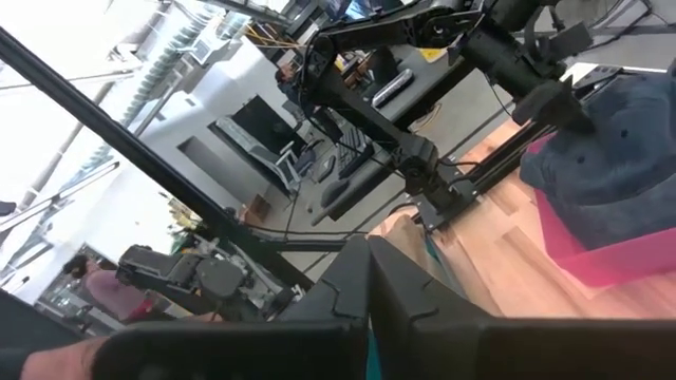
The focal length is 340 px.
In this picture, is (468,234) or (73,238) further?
(73,238)

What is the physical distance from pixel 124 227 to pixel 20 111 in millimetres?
2092

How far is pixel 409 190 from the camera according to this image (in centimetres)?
69.9

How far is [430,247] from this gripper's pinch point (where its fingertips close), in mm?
547

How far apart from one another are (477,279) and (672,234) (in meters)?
0.259

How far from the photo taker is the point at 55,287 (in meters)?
4.012

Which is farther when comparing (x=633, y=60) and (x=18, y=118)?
(x=18, y=118)

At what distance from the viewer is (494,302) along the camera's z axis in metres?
0.489

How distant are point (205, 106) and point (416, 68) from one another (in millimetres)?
4594

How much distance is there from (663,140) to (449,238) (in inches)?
14.13

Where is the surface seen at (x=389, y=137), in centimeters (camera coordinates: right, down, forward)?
(10.4, -10.4, 65.5)

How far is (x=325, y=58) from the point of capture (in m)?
0.577

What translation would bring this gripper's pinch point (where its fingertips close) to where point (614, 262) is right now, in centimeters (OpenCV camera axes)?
(28.9, 5.7, 25.4)

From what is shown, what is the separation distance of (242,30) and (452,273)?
5.081 meters

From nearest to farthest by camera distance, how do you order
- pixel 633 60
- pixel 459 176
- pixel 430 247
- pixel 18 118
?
pixel 430 247, pixel 459 176, pixel 633 60, pixel 18 118

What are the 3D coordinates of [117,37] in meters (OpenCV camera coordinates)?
(-2.356, -1.681, 3.674)

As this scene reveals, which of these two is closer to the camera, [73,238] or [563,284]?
[563,284]

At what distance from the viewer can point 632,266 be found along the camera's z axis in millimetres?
361

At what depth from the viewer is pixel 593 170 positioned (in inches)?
16.21

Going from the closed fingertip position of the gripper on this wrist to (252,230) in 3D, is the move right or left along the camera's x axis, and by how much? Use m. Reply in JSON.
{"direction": "left", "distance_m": 0.187}

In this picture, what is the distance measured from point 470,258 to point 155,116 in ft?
17.700

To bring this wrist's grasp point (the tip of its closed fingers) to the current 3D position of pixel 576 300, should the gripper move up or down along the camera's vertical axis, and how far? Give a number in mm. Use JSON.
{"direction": "down", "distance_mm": 112}

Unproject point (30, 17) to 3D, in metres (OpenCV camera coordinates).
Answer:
(-2.365, -1.359, 2.638)

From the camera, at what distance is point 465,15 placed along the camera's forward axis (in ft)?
1.432

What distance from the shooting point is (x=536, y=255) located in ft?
1.618

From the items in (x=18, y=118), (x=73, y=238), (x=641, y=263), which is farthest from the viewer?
(x=73, y=238)

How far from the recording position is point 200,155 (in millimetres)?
5181
